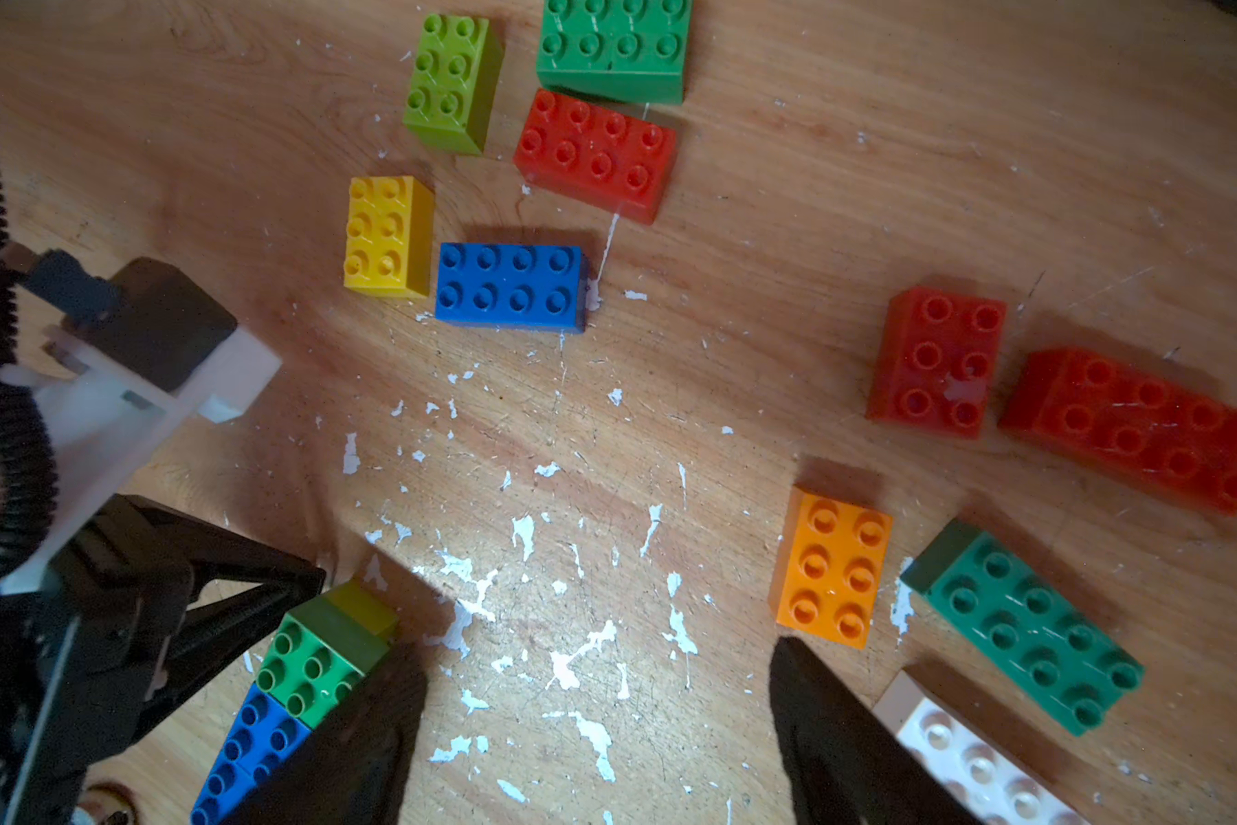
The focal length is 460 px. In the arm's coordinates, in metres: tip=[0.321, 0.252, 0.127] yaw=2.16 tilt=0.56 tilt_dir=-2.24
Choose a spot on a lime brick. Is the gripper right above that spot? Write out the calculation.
Lime brick: pixel (459, 58)
Going straight down, the gripper lands at: (650, 544)
Gap right in the picture ≈ -0.084 m
Gap up in the picture ≈ 0.202 m
Picture right, in the arm's axes = (cos(yaw), sin(yaw)) = (cos(2.16), sin(2.16)) = (-0.556, 0.831)
Picture up, in the arm's axes = (-sin(yaw), cos(yaw)) = (-0.831, -0.556)
Move = gap right × picture right + gap up × picture up = -0.084 × (-0.556, 0.831) + 0.202 × (-0.831, -0.556) = (-0.121, -0.182) m
New position = tip + move = (0.321, 0.252) + (-0.121, -0.182) = (0.200, 0.070) m
Distance to move = √((-0.121)² + (-0.182)²) = 0.219 m
Lined up (within 0.02 m)? 0.219 ≥ 0.02, so no
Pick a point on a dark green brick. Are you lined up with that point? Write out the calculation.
Dark green brick: pixel (1060, 657)
Going straight down, the gripper lands at: (650, 544)
Gap right in the picture ≈ 0.142 m
Gap up in the picture ≈ -0.024 m
Picture right, in the arm's axes = (cos(yaw), sin(yaw)) = (cos(2.16), sin(2.16)) = (-0.556, 0.831)
Picture up, in the arm's axes = (-sin(yaw), cos(yaw)) = (-0.831, -0.556)
Move = gap right × picture right + gap up × picture up = 0.142 × (-0.556, 0.831) + (-0.024) × (-0.831, -0.556) = (-0.059, 0.131) m
New position = tip + move = (0.321, 0.252) + (-0.059, 0.131) = (0.262, 0.383) m
Distance to move = √((-0.059)² + 0.131²) = 0.144 m
Lined up (within 0.02 m)? 0.144 ≥ 0.02, so no
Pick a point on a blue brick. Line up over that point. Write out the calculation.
Blue brick: pixel (505, 284)
Going straight down, the gripper lands at: (650, 544)
Gap right in the picture ≈ -0.061 m
Gap up in the picture ≈ 0.105 m
Picture right, in the arm's axes = (cos(yaw), sin(yaw)) = (cos(2.16), sin(2.16)) = (-0.556, 0.831)
Picture up, in the arm's axes = (-sin(yaw), cos(yaw)) = (-0.831, -0.556)
Move = gap right × picture right + gap up × picture up = -0.061 × (-0.556, 0.831) + 0.105 × (-0.831, -0.556) = (-0.053, -0.109) m
New position = tip + move = (0.321, 0.252) + (-0.053, -0.109) = (0.268, 0.143) m
Distance to move = √((-0.053)² + (-0.109)²) = 0.121 m
Already lined up (within 0.02 m)? 0.121 ≥ 0.02, so no
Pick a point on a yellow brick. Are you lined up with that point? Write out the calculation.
Yellow brick: pixel (390, 207)
Going straight down, the gripper lands at: (650, 544)
Gap right in the picture ≈ -0.119 m
Gap up in the picture ≈ 0.142 m
Picture right, in the arm's axes = (cos(yaw), sin(yaw)) = (cos(2.16), sin(2.16)) = (-0.556, 0.831)
Picture up, in the arm's axes = (-sin(yaw), cos(yaw)) = (-0.831, -0.556)
Move = gap right × picture right + gap up × picture up = -0.119 × (-0.556, 0.831) + 0.142 × (-0.831, -0.556) = (-0.052, -0.178) m
New position = tip + move = (0.321, 0.252) + (-0.052, -0.178) = (0.269, 0.074) m
Distance to move = √((-0.052)² + (-0.178)²) = 0.185 m
Lined up (within 0.02 m)? 0.185 ≥ 0.02, so no
